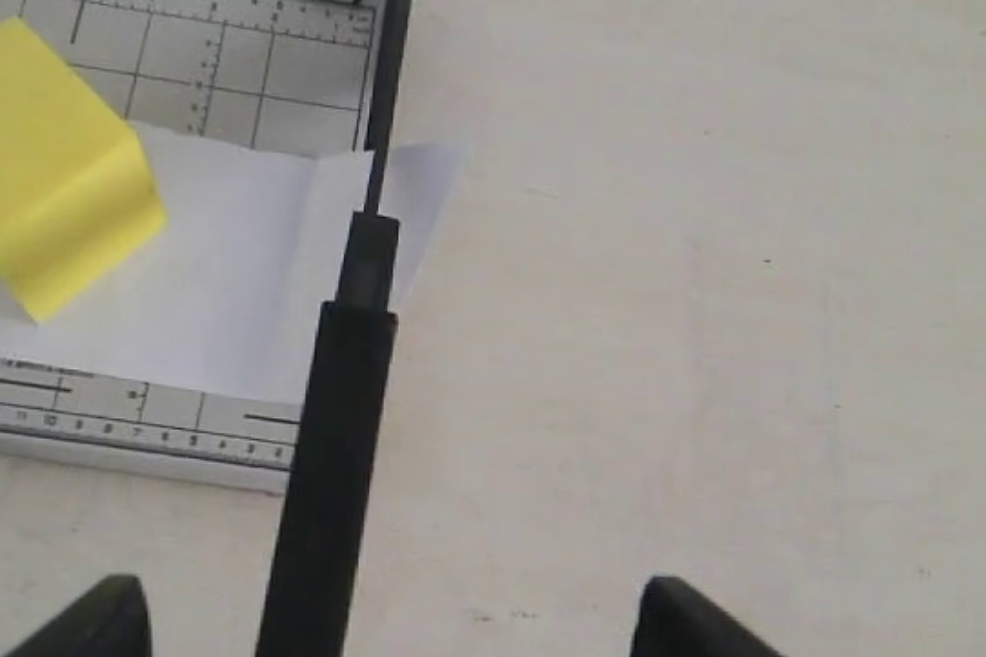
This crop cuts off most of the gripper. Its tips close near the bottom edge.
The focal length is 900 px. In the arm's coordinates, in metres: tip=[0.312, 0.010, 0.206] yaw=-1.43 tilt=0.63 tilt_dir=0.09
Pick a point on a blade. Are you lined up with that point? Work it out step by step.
Blade: at (322, 545)
Where the gripper would land if lowered straight down: (359, 651)
Error right in the image ≈ -0.011 m
Error up in the image ≈ 0.021 m
Image right, in the arm's axes = (cos(yaw), sin(yaw)) = (cos(-1.43), sin(-1.43)) = (0.140, -0.990)
Image up, in the arm's axes = (-sin(yaw), cos(yaw)) = (0.990, 0.140)
Move = error right * image right + error up * image up = -0.011 * (0.140, -0.990) + 0.021 * (0.990, 0.140) = (0.019, 0.014) m
New position = tip + move = (0.312, 0.010) + (0.019, 0.014) = (0.331, 0.024) m
Length of the move = sqrt(0.019^2 + 0.014^2) = 0.024 m
Lined up (within 0.02 m)? 0.024 >= 0.02, so no
